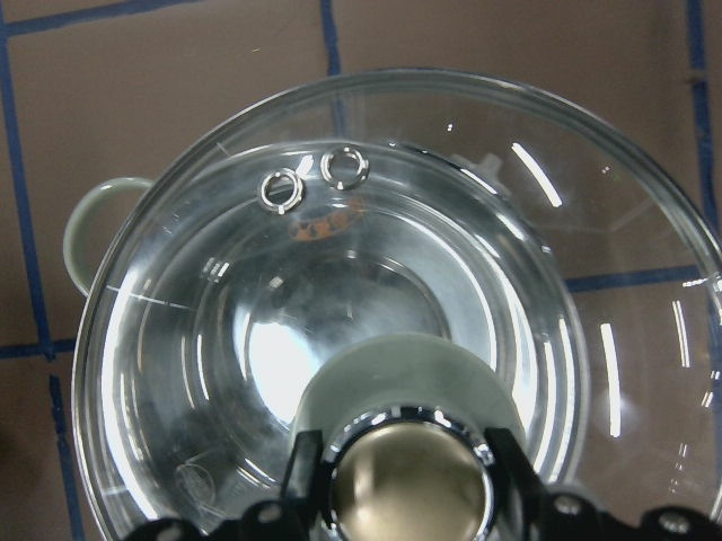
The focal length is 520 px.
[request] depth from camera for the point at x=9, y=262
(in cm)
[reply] about 39.2 centimetres
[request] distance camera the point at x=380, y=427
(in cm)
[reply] about 13.9 centimetres
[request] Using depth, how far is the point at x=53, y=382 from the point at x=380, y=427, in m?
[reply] about 0.356 metres
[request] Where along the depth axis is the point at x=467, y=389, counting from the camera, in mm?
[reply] about 158 millimetres
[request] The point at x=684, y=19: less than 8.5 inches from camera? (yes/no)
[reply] no
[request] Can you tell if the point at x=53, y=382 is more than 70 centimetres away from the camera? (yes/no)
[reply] no
